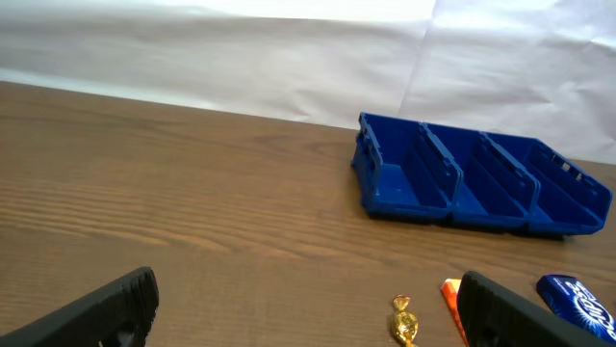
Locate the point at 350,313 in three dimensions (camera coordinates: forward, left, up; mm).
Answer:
(283, -45, -126)

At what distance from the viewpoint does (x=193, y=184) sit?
40.7cm

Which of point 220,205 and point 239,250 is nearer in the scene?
point 239,250

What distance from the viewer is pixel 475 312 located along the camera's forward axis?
82 mm

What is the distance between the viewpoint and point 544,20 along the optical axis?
500mm

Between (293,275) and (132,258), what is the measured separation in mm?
155

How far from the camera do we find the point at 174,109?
0.586 m

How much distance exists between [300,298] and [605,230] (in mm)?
484

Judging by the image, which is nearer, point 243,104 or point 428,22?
point 428,22

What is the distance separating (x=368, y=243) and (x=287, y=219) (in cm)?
9.9

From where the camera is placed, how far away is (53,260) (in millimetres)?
281

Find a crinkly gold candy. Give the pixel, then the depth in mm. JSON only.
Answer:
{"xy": [404, 319], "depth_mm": 280}

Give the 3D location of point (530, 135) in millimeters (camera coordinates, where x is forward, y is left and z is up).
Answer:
(611, -454, 77)

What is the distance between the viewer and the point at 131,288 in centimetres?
8.7

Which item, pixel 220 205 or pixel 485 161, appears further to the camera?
pixel 485 161

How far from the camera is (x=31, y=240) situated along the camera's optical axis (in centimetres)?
29.6

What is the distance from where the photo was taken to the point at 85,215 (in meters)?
0.333

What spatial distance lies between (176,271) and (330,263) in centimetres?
15.3
